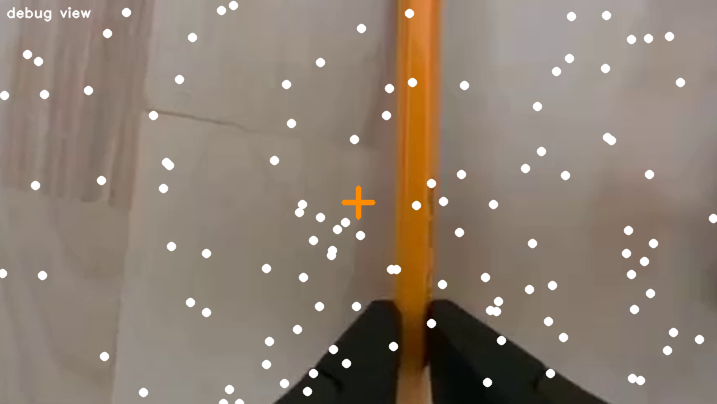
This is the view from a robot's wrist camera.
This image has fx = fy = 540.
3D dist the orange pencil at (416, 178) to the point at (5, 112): 79 millimetres.
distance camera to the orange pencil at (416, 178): 94 millimetres.
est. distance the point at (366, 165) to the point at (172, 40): 43 millimetres.
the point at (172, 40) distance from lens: 102 millimetres.
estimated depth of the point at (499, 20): 103 millimetres.
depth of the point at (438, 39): 97 millimetres.
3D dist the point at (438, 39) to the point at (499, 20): 15 millimetres.
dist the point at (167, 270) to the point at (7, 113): 42 millimetres.
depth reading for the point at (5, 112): 103 millimetres.
